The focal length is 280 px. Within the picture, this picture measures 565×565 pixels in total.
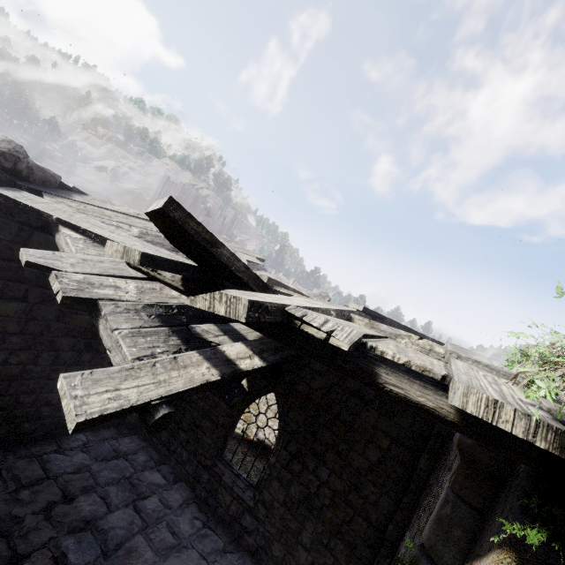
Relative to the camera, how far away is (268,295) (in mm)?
2887

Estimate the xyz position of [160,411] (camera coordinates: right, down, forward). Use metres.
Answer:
(-1.31, 1.39, 3.03)

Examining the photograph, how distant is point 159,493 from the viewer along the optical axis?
838 cm

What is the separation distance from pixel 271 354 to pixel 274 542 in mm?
6617

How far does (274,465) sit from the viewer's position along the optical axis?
828 cm

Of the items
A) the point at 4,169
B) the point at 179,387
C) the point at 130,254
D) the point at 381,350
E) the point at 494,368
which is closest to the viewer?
the point at 381,350

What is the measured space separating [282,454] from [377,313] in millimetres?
5361

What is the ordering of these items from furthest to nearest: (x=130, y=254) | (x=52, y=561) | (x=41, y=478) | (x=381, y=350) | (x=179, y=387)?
(x=41, y=478), (x=52, y=561), (x=179, y=387), (x=130, y=254), (x=381, y=350)

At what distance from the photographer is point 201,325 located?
4.69 meters

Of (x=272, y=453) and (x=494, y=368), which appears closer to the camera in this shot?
(x=494, y=368)

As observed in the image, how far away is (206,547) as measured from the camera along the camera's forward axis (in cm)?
750

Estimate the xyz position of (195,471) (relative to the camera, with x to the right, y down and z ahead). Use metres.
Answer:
(-2.84, 6.18, 9.22)

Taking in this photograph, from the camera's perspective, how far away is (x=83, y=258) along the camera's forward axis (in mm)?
4488

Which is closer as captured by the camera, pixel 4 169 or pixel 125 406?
pixel 125 406

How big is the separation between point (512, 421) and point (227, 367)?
3.22m

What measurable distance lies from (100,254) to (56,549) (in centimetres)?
637

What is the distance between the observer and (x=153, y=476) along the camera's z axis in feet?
29.1

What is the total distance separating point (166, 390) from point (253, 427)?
53.9ft

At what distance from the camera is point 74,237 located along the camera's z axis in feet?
16.1

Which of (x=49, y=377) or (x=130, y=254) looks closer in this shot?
(x=130, y=254)

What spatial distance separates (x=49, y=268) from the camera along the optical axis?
155 inches

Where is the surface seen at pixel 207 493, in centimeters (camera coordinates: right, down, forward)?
(-234, 662, 885)

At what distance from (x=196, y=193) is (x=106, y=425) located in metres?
73.1
